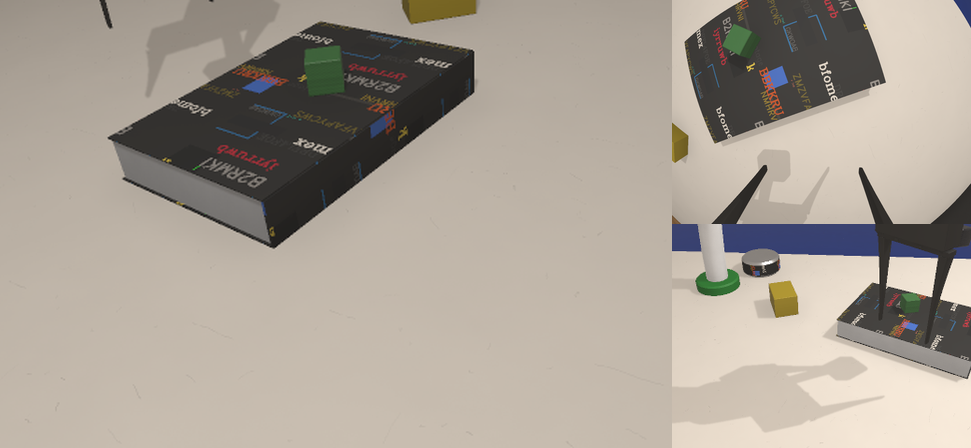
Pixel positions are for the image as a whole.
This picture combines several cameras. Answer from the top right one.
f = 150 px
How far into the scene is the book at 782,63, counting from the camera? That's 14.3 centimeters.
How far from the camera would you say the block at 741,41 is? Roughly 11.4 centimeters from the viewpoint.
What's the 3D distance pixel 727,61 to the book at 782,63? Around 6.7 centimeters.
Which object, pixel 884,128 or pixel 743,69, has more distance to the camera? Pixel 884,128, I'd say.
